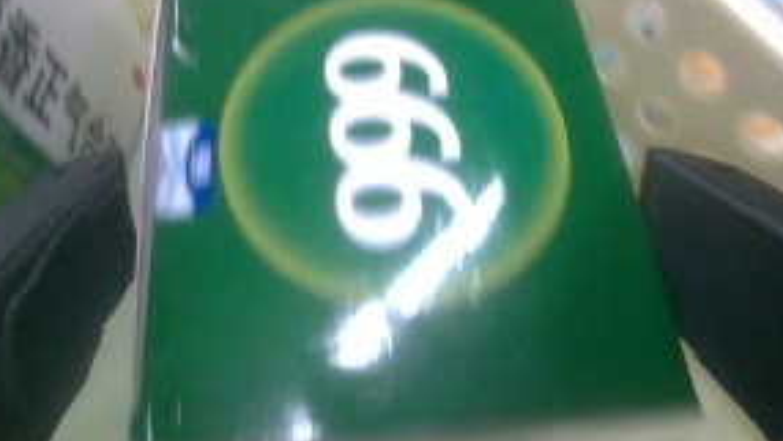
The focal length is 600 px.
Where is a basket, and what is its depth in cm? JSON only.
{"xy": [724, 86], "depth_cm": 10.3}
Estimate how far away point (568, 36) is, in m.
0.090
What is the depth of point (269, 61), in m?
0.087
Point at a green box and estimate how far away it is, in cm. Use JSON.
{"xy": [401, 283], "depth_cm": 7.5}
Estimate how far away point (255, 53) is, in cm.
8.8
